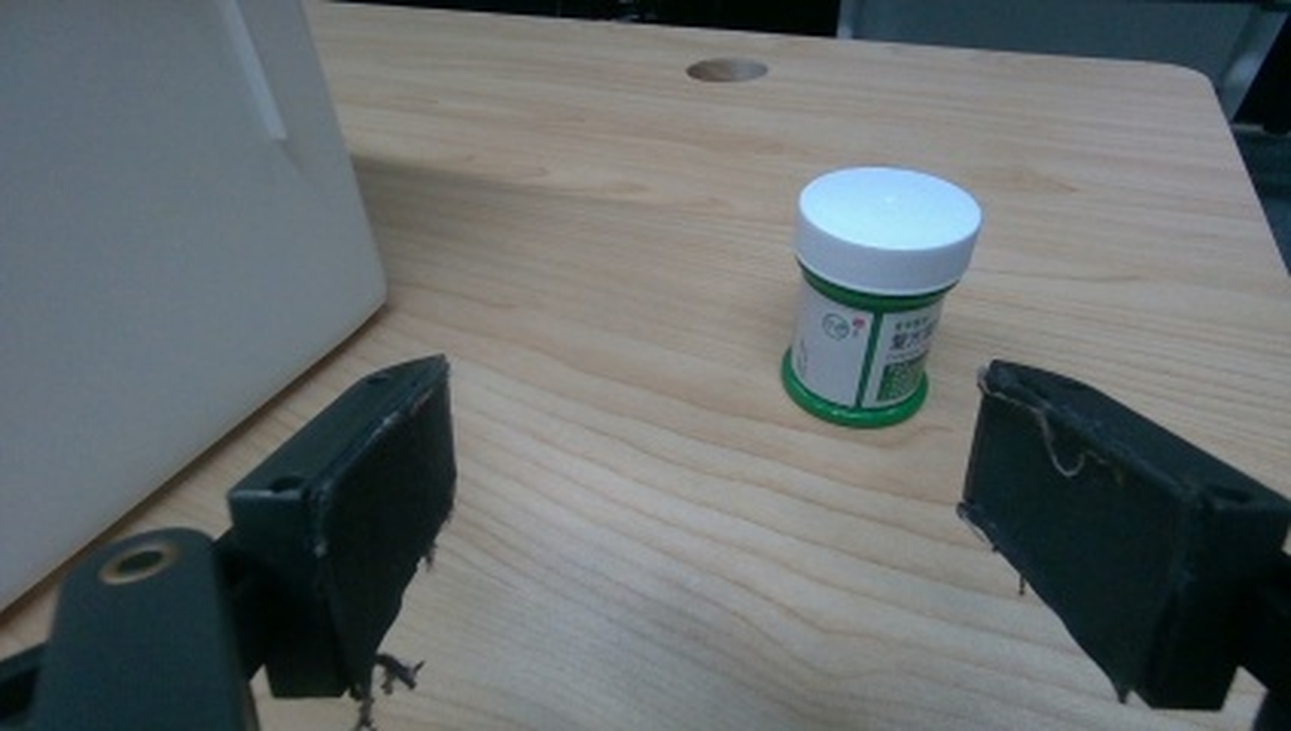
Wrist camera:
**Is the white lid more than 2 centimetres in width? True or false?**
True.

